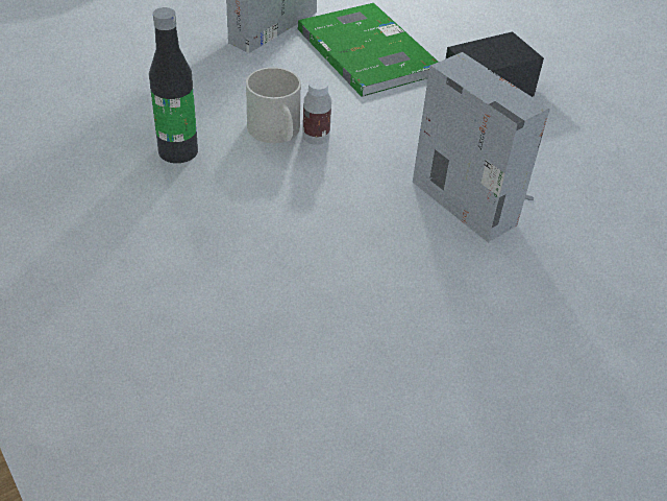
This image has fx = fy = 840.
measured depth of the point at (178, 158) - 1.25 meters.
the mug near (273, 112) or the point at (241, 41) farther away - The point at (241, 41).
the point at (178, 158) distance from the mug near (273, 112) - 0.16 meters.
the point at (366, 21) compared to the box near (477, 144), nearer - The box near (477, 144).
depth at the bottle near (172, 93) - 1.17 meters.
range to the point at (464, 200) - 1.17 meters.
